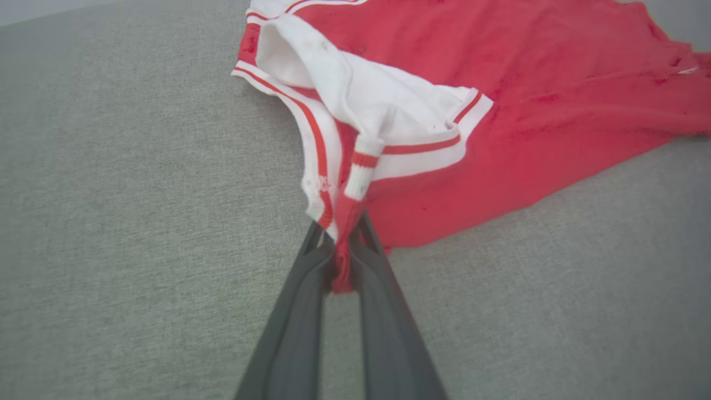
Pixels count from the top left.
### I want to know how far the spot at [441, 186] is from the camera.
1. 11 centimetres
2. 25 centimetres
3. 16 centimetres
3

### Can you measure the spot at [441, 186] to the spot at [192, 323]?
1. 27 centimetres
2. 15 centimetres
2

### Does the spot at [454, 207] appear deeper in the image than the spot at [192, 323]?
1. Yes
2. No
1

